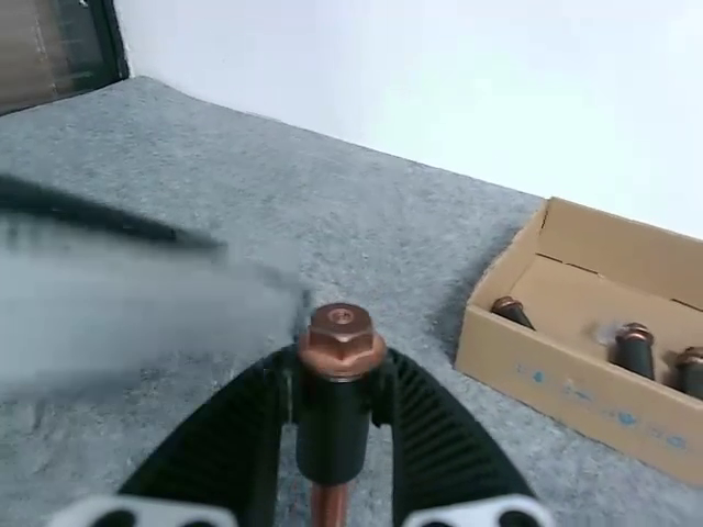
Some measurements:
Which is at less depth: the surface at (452, 458) or the pale wall at (439, 65)?
=> The surface at (452, 458)
distance camera the surface at (618, 102)
=> 0.392 m
Ranking the surface at (343, 474) and the surface at (263, 130) by distance from the camera, which comes out farther?
=> The surface at (263, 130)
Which lies at the greater depth: the surface at (267, 216) or the surface at (156, 434)?
=> The surface at (267, 216)
Guess how far the surface at (513, 340) is from the lens.
=> 0.255 m
